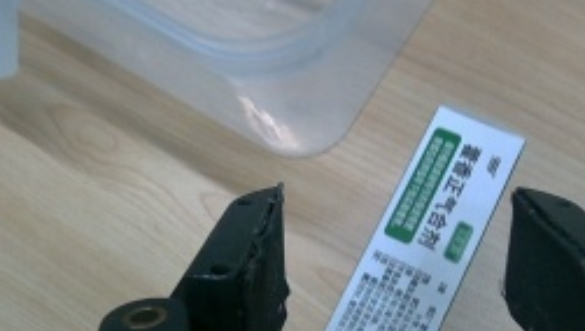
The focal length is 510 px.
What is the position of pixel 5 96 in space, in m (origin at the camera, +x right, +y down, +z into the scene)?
(-0.149, -0.036, 0.287)

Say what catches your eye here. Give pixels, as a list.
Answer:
- white-and-green box [409, 299]

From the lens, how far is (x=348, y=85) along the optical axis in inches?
10.12

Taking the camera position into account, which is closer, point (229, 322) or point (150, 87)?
point (229, 322)

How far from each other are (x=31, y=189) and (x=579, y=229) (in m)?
0.257

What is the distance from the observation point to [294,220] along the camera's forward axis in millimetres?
239

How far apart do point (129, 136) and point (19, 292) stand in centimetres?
8.9

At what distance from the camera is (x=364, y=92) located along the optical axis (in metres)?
0.255

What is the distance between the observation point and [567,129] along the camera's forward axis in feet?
0.760

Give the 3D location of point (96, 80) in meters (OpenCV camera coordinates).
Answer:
(-0.101, -0.044, 0.282)

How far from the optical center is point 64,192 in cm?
26.3

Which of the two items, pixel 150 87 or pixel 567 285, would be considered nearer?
pixel 567 285

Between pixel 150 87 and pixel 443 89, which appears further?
pixel 150 87

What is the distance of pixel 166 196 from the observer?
9.96 inches

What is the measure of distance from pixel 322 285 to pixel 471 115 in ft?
0.360

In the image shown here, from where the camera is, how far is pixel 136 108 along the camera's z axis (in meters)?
0.273

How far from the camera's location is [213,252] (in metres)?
0.081
